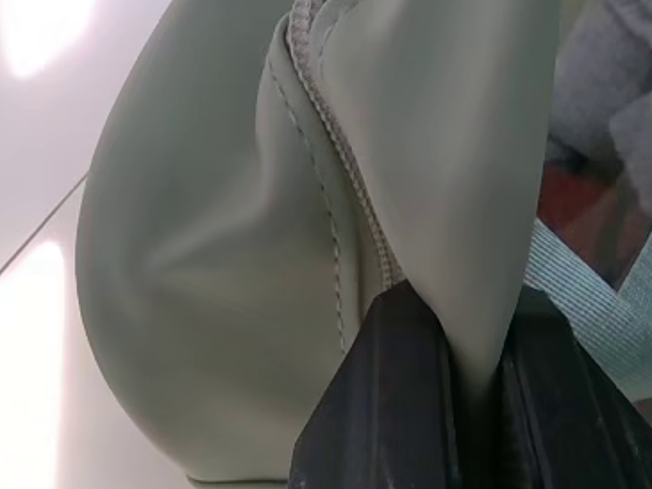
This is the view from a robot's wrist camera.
What distance separates the point at 477,161 from the camera?
roughly 0.074 m

Is the separation between the point at 563,375 and the camera under 0.03 m?
no

Using depth, how far is the point at 417,339 from the point at 133,302?
roughly 0.057 m

What's the depth to the point at 483,165?
roughly 0.074 m

The point at 133,302 is how far from the camera?
roughly 0.113 m

Work out how far the point at 417,339 is from the camera's viewpoint.
roughly 0.071 m

If I'm looking through this camera, how far away is the point at 447,116?
roughly 0.080 m

